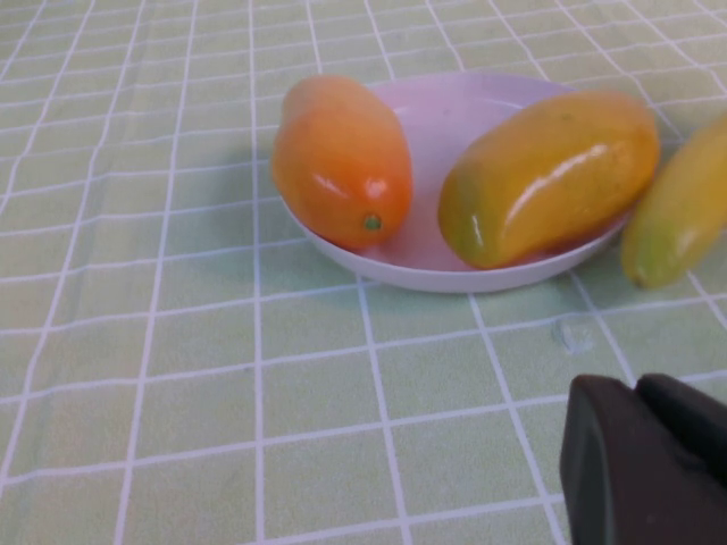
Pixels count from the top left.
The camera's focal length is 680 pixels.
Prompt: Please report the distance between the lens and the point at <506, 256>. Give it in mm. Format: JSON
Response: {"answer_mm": 268}

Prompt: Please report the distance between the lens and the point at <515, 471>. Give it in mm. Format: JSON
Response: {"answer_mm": 238}

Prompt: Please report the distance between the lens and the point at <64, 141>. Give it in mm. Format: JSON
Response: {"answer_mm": 442}

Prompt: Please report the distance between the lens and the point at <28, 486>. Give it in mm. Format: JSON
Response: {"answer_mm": 252}

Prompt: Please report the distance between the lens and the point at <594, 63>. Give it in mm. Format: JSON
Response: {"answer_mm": 452}

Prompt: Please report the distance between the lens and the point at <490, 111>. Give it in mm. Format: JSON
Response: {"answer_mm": 404}

